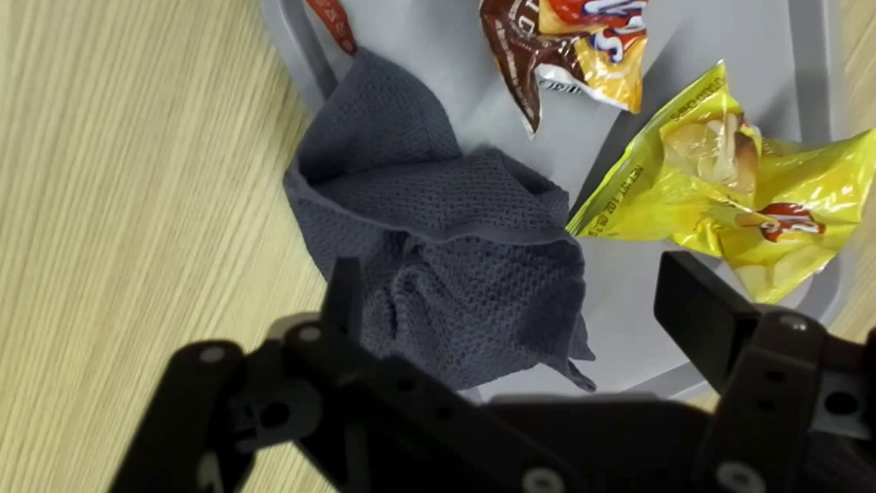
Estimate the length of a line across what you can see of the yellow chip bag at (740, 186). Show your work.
Actual span: about 14.3 cm
Endpoints: (631, 142), (851, 232)
Apparent span = sqrt((851 - 631)^2 + (232 - 142)^2) = 238 px
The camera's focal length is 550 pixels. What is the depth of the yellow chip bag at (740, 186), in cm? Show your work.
Depth = focal length * actual span / apparent span = 550 * 14.3 / 238 = 33.0 cm
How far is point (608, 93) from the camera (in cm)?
31.3
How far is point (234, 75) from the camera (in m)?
0.30
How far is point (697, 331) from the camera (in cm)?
14.0
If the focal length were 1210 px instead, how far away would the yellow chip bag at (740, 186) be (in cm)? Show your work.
Depth = focal length * actual span / apparent span = 1210 * 14.3 / 238 = 72.7 cm
